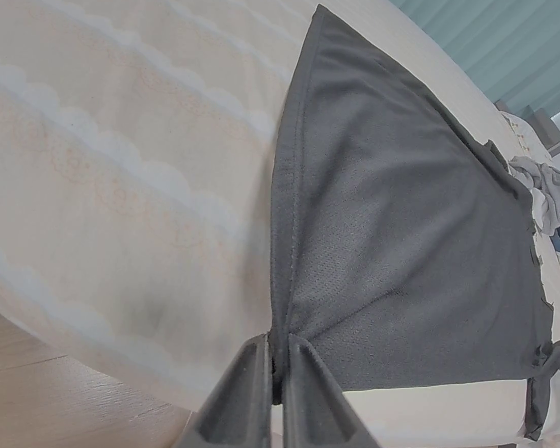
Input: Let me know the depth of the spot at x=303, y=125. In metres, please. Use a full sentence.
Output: The spot at x=303, y=125 appears at a camera distance of 0.181 meters.
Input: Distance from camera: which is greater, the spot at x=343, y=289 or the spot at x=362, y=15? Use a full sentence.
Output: Of the spot at x=343, y=289 and the spot at x=362, y=15, the more distant from the viewpoint is the spot at x=362, y=15.
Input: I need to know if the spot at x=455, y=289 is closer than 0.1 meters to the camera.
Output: Nope.
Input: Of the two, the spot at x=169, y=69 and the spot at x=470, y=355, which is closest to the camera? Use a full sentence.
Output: Comparing the spot at x=169, y=69 with the spot at x=470, y=355, the nearer to the camera is the spot at x=169, y=69.
